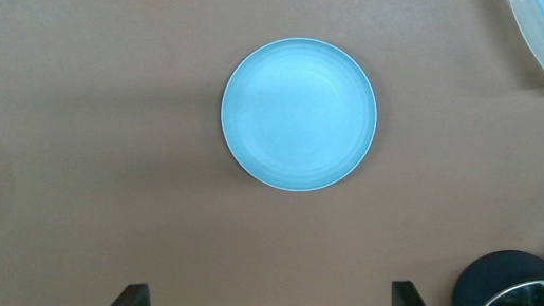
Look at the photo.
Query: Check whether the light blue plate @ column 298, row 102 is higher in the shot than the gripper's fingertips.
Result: Yes.
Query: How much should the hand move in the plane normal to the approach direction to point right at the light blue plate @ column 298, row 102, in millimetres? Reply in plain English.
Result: Shift 13 mm to the right and 63 mm up.
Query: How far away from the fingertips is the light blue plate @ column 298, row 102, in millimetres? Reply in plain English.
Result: Distance from the fingertips to the light blue plate @ column 298, row 102: 389 mm.
